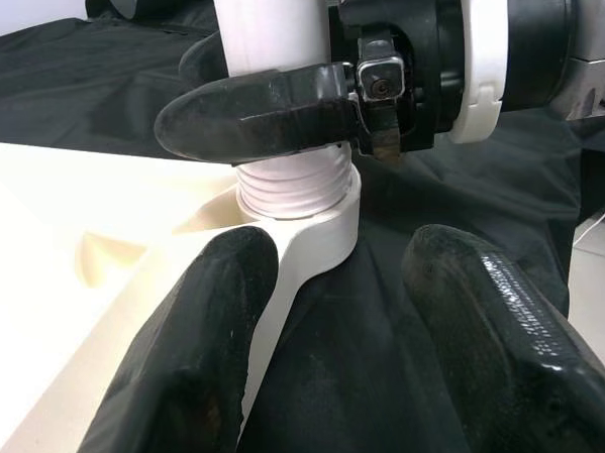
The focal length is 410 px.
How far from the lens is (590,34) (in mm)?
110

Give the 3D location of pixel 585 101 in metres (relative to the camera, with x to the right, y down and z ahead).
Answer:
(0.085, -0.038, 0.122)

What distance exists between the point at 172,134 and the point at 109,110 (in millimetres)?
220

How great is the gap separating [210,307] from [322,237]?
0.10 meters

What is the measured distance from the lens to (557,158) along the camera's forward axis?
0.750 feet

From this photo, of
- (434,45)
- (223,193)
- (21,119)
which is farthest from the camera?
(21,119)

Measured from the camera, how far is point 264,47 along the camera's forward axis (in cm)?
12.3

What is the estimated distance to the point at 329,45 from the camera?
0.430ft

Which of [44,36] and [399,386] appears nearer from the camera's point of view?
[399,386]

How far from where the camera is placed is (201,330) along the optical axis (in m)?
0.06

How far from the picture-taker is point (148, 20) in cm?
47.9

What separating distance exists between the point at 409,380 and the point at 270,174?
0.278 feet

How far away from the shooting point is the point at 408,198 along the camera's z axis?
211 millimetres

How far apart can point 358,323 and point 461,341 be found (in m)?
0.09

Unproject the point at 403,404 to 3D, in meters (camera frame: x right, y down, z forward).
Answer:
(0.032, 0.057, 0.131)

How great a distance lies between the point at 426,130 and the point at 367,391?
0.09 m

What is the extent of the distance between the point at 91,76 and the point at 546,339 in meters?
0.42

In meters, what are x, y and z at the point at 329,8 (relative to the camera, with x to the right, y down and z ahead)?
(0.008, -0.068, 0.126)

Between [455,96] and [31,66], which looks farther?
[31,66]

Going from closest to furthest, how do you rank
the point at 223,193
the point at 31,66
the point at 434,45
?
the point at 434,45 < the point at 223,193 < the point at 31,66

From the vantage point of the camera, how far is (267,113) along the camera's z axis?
0.11 m

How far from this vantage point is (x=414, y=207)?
0.673ft
